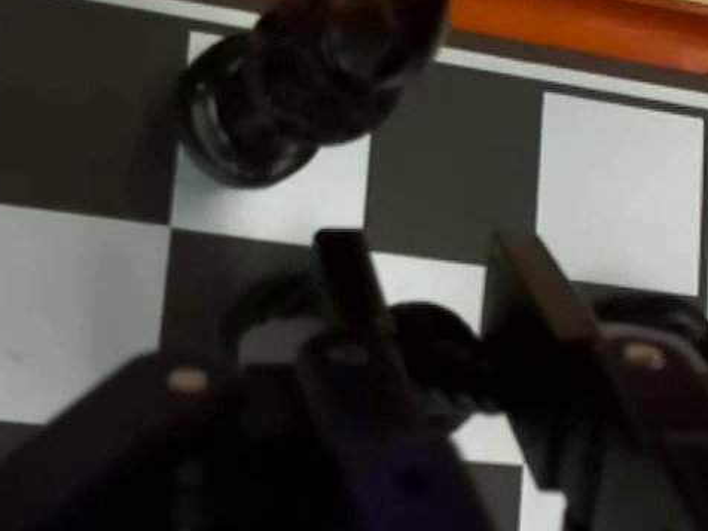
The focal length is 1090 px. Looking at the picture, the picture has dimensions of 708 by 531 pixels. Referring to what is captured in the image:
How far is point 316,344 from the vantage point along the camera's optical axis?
13.0 cm

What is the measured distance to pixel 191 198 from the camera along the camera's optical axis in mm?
213

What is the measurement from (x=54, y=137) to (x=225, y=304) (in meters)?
0.046

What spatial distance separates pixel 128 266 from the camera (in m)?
0.208

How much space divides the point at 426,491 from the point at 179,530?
0.109 feet

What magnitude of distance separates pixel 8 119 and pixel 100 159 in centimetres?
1.9

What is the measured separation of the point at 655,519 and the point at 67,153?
135 millimetres

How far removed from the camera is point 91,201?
20.6 cm

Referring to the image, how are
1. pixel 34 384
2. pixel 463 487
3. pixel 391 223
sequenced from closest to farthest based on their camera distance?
pixel 463 487 < pixel 34 384 < pixel 391 223

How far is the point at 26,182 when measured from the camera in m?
0.202

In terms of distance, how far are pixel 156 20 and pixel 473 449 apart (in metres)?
0.109

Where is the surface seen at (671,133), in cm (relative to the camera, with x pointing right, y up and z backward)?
(7.0, 3.0, -25.2)

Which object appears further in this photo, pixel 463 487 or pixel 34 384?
pixel 34 384

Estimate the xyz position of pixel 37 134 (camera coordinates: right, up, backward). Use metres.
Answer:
(-0.061, 0.025, -0.203)

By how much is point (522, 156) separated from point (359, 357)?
12.2 centimetres

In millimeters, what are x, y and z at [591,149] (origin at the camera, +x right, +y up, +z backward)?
(51, 26, -244)

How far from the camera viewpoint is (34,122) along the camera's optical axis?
0.665 feet

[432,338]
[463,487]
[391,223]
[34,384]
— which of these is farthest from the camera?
[391,223]

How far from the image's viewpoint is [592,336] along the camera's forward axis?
13.8cm

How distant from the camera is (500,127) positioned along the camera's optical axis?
0.777ft

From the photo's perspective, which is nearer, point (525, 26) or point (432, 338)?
point (432, 338)

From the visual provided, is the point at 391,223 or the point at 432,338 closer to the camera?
the point at 432,338

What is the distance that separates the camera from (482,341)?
0.176 metres
